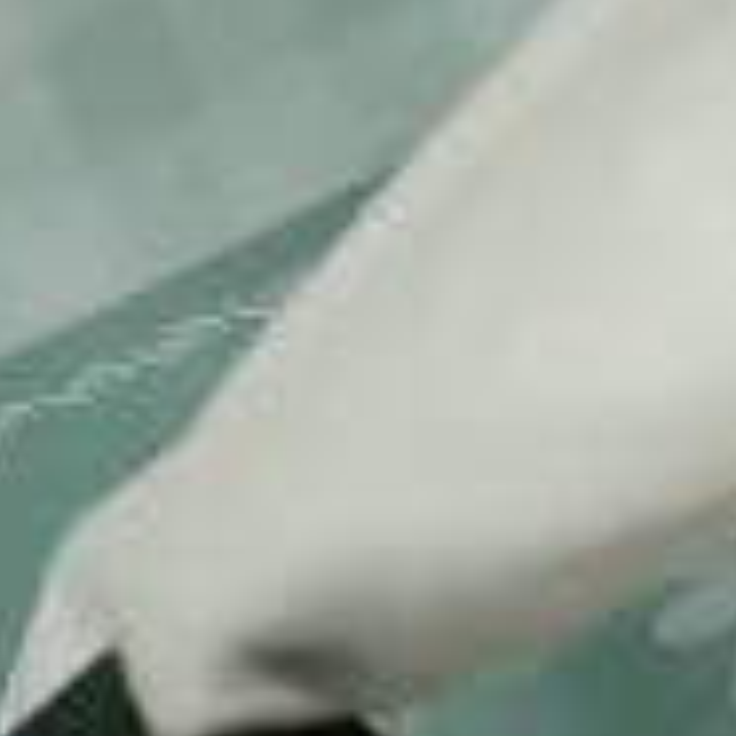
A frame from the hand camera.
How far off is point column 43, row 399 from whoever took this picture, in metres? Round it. I'd say 0.57 m.
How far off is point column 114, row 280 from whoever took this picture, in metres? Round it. I'd say 0.56 m.
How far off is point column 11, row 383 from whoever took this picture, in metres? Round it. I'd say 0.57 m.
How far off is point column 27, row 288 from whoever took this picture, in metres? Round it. I'd say 0.57 m.
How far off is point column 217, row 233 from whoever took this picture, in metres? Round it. I'd say 0.54 m.
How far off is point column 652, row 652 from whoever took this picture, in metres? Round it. I'd say 0.52 m.
